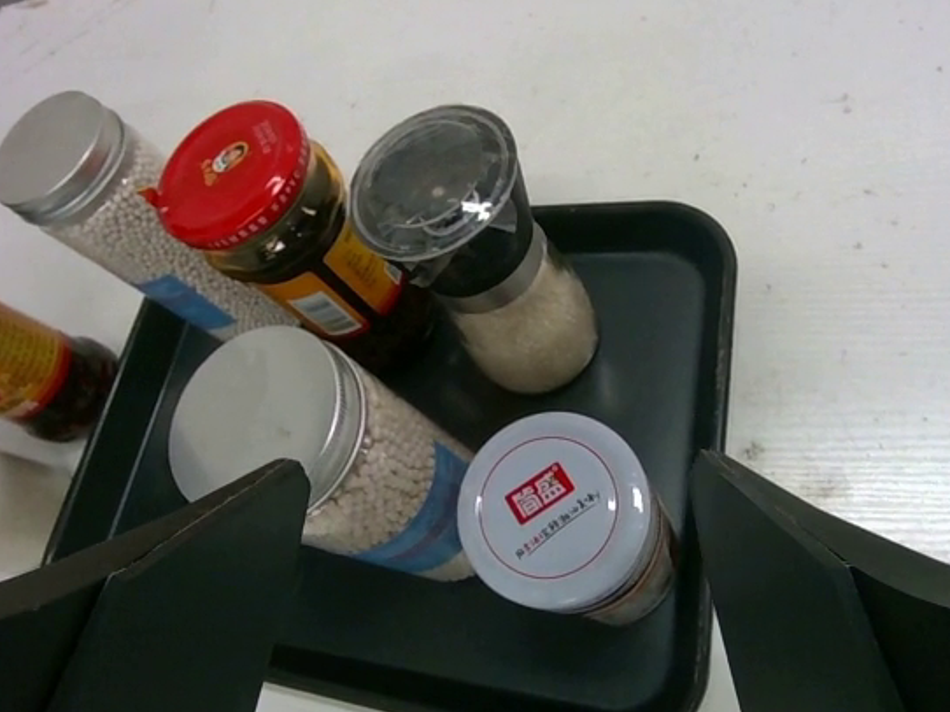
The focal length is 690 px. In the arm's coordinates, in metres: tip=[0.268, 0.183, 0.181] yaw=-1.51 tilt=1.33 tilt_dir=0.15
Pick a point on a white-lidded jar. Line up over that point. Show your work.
White-lidded jar: pixel (565, 532)
Where the gripper would land: (577, 538)
Error right in the picture ≈ -0.003 m
Error up in the picture ≈ 0.001 m
Picture right, in the arm's axes = (cos(yaw), sin(yaw)) = (cos(-1.51), sin(-1.51)) = (0.061, -0.998)
Picture up, in the arm's axes = (-sin(yaw), cos(yaw)) = (0.998, 0.061)
Move = error right × picture right + error up × picture up = -0.003 × (0.061, -0.998) + 0.001 × (0.998, 0.061) = (0.001, 0.003) m
Goal = tip + move = (0.268, 0.183) + (0.001, 0.003) = (0.269, 0.186) m
Length of the move = √(0.001² + 0.003²) = 0.003 m
Lined up to begin with (within 0.02 m)? 0.003 < 0.02, so yes
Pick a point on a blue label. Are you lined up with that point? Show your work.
Blue label: pixel (169, 291)
Where the gripper would land: (577, 538)
Error right in the picture ≈ -0.198 m
Error up in the picture ≈ 0.135 m
Picture right, in the arm's axes = (cos(yaw), sin(yaw)) = (cos(-1.51), sin(-1.51)) = (0.061, -0.998)
Picture up, in the arm's axes = (-sin(yaw), cos(yaw)) = (0.998, 0.061)
Move = error right × picture right + error up × picture up = -0.198 × (0.061, -0.998) + 0.135 × (0.998, 0.061) = (0.123, 0.206) m
Goal = tip + move = (0.268, 0.183) + (0.123, 0.206) = (0.391, 0.389) m
Length of the move = √(0.123² + 0.206²) = 0.240 m
Lined up (within 0.02 m)? 0.240 ≥ 0.02, so no
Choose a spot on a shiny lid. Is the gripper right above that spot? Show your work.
Shiny lid: pixel (430, 186)
Where the gripper would land: (577, 538)
Error right in the picture ≈ -0.033 m
Error up in the picture ≈ 0.109 m
Picture right, in the arm's axes = (cos(yaw), sin(yaw)) = (cos(-1.51), sin(-1.51)) = (0.061, -0.998)
Picture up, in the arm's axes = (-sin(yaw), cos(yaw)) = (0.998, 0.061)
Move = error right × picture right + error up × picture up = -0.033 × (0.061, -0.998) + 0.109 × (0.998, 0.061) = (0.107, 0.040) m
Goal = tip + move = (0.268, 0.183) + (0.107, 0.040) = (0.375, 0.223) m
Length of the move = √(0.107² + 0.040²) = 0.114 m
Lined up (within 0.02 m)? 0.114 ≥ 0.02, so no
